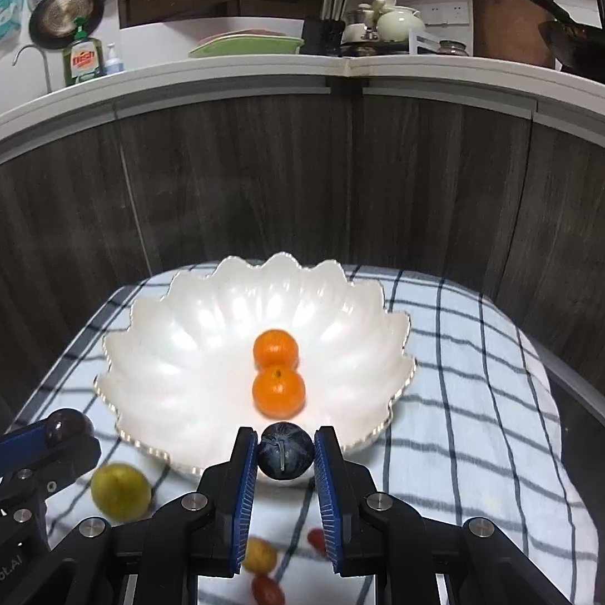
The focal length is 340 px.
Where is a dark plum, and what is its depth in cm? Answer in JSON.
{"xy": [284, 446], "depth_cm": 11.3}
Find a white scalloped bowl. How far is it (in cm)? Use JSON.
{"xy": [176, 383], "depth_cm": 33.4}
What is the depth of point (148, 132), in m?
0.43
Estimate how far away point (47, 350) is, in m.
0.54
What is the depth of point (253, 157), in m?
0.54
